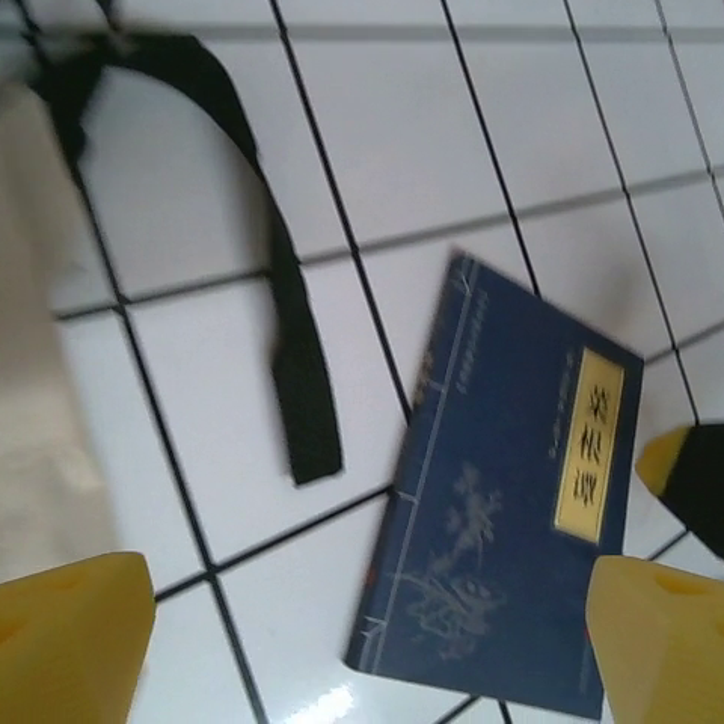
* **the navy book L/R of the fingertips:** right
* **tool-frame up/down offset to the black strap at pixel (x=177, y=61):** 76 mm up
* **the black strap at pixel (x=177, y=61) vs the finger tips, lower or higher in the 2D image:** higher
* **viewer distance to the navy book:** 269 mm
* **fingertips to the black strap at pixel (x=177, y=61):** 217 mm
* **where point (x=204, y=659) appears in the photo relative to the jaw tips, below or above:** below
